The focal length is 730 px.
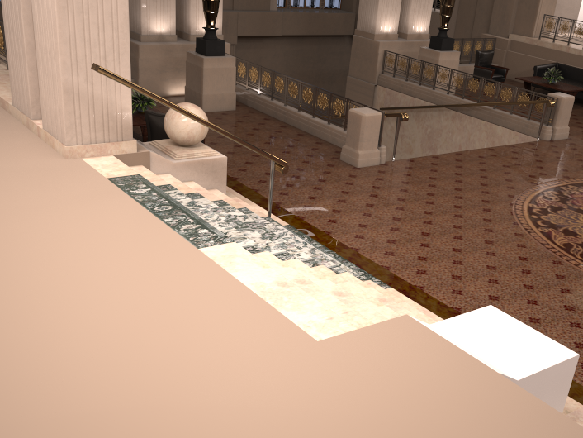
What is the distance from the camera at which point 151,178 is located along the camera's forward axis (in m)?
7.55

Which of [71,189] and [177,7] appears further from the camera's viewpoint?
[177,7]

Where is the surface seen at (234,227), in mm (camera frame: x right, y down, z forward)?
(-523, 86, 6834)

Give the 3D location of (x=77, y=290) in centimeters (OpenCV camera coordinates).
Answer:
(-143, 48, 491)

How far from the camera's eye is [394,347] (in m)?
4.49

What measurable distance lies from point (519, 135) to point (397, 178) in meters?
4.54

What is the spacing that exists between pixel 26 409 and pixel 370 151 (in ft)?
27.4

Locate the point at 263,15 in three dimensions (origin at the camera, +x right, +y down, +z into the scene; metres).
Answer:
(-0.81, -6.11, 23.03)

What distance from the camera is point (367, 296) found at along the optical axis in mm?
5984

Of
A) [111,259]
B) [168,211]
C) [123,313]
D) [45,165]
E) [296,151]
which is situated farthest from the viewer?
[296,151]

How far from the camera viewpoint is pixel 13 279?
4.99m

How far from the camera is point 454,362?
172 inches

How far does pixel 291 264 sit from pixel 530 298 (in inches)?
113

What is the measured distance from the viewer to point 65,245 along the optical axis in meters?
5.55

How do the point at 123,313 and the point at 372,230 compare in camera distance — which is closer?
the point at 123,313

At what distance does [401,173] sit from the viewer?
36.8 ft

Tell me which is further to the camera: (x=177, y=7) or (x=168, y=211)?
(x=177, y=7)

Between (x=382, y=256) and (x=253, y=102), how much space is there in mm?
6872

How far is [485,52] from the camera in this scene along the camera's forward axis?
60.4 feet

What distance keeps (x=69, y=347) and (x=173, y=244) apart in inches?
64.1

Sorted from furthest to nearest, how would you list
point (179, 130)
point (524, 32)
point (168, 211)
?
point (524, 32) → point (179, 130) → point (168, 211)

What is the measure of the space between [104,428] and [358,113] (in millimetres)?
8264

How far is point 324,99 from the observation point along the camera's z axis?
12.7 metres
